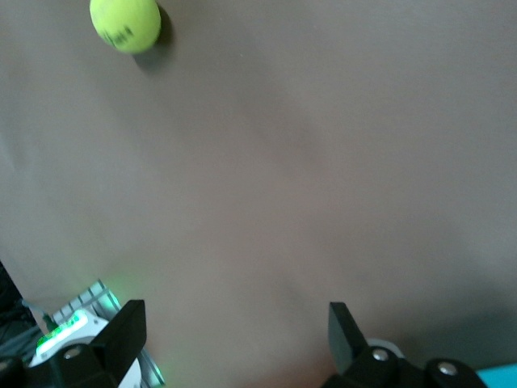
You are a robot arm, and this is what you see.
quick check: the yellow-green tennis ball left or right of the tool tip
A. right
B. left
Answer: B.
Tell me how much farther the gripper must advance to line up with the yellow-green tennis ball.
A. 295 mm
B. 141 mm
C. 616 mm
D. 67 mm
Answer: B.
What's the vertical misalignment between the gripper heading and the yellow-green tennis ball, seen in the wrist cam?
A. 199 mm down
B. 199 mm up
Answer: B.
